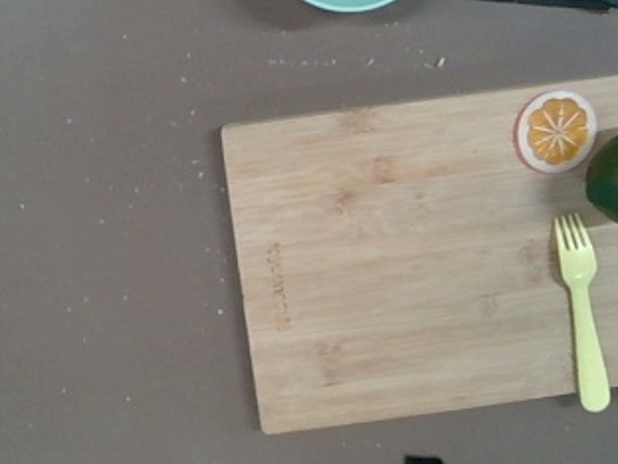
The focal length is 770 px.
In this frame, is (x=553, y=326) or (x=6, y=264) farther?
(x=553, y=326)

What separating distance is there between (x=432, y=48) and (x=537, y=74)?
7.8 centimetres

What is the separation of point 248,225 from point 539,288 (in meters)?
0.220

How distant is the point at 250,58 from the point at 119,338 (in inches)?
9.03

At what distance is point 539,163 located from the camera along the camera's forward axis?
1.824 feet

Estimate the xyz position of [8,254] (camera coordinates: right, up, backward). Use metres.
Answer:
(-0.221, -0.017, -0.546)

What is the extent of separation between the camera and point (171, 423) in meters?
0.596

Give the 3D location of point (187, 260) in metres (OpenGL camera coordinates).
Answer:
(-0.091, -0.021, -0.562)

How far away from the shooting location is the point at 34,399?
0.578 meters

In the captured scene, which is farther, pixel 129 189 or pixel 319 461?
pixel 319 461

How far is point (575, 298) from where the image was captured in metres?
0.585

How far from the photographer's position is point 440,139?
0.546m

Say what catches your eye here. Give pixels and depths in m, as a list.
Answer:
- cutting board [426,254]: 0.567 m

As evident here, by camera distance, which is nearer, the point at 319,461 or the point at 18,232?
the point at 18,232

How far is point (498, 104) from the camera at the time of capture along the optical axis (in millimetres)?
545

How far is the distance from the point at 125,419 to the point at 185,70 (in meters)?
0.272

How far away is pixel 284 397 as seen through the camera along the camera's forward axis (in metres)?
0.585

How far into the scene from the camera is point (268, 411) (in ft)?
1.925
